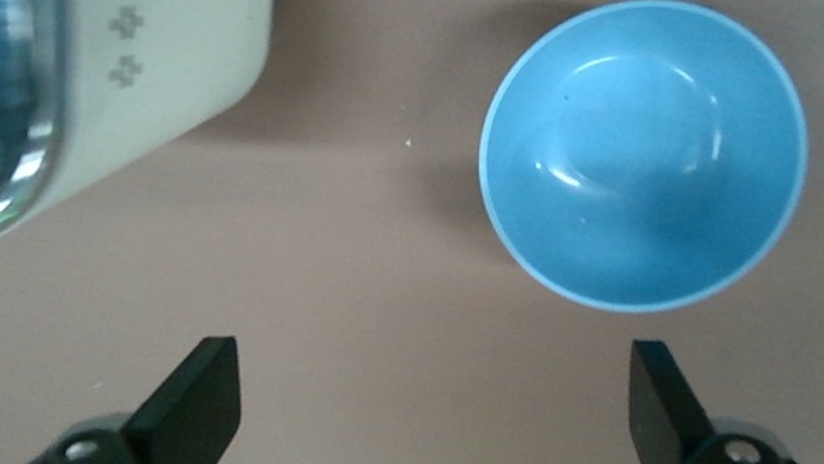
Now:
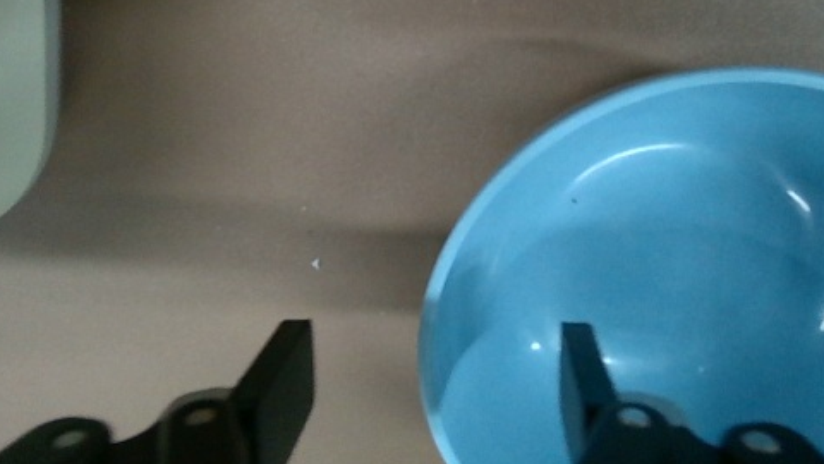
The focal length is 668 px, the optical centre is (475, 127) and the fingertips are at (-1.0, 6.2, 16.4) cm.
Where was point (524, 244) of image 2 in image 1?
[537, 121]
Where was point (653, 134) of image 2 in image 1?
[605, 48]
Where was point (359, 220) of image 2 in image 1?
[434, 113]
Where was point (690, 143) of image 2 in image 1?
[628, 55]
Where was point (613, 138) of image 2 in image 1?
[582, 49]
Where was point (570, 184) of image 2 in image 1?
[561, 83]
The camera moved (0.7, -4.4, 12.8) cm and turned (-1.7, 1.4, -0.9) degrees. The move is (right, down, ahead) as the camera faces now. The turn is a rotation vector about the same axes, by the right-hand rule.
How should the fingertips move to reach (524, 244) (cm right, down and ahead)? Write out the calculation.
In image 1: (537, 121)
Lens distortion: small
With the camera's turn undone = (537, 121) rotated by (1.7, -1.4, 0.9) degrees = (521, 102)
Shift in y = 102 − 244 = -142 px
Pixels from centre = 102 − 127 = -25 px
Depth = (focal length × move down − pixels from centre × move ahead) / shift = (668 × (-4.4) − (-25) × 12.8) / (-142) = (-2939.2 − (-320)) / (-142) = -2619.2 / (-142) = 18.4 cm
Right of the camera = (x − centre x) × depth / focal length = (524 − 475) × 18.4 / 668 = 1.3 cm
Down from the camera = (y − centre y) × depth / focal length = (244 − 127) × 18.4 / 668 = 3.2 cm
Offset = (right, down, depth) − fingertips = (1.3, 3.2, 18.4) − (-1.0, 6.2, 16.4) = (2.3, -3.0, 2.0) cm
Between the fingers? no
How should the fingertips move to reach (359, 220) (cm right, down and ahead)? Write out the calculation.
In image 1: (434, 113)
Lens distortion: small
With the camera's turn undone = (434, 113) rotated by (1.7, -1.4, 0.9) degrees = (418, 92)
Shift in y = 92 − 220 = -128 px
Pixels from centre = 92 − 127 = -35 px
Depth = (focal length × move down − pixels from centre × move ahead) / shift = (668 × (-4.4) − (-35) × 12.8) / (-128) = (-2939.2 − (-448)) / (-128) = -2491.2 / (-128) = 19.5 cm
Right of the camera = (x − centre x) × depth / focal length = (359 − 475) × 19.5 / 668 = -3.4 cm
Down from the camera = (y − centre y) × depth / focal length = (220 − 127) × 19.5 / 668 = 2.7 cm
Offset = (right, down, depth) − fingertips = (-3.4, 2.7, 19.5) − (-1.0, 6.2, 16.4) = (-2.4, -3.5, 3.1) cm
Between the fingers? no
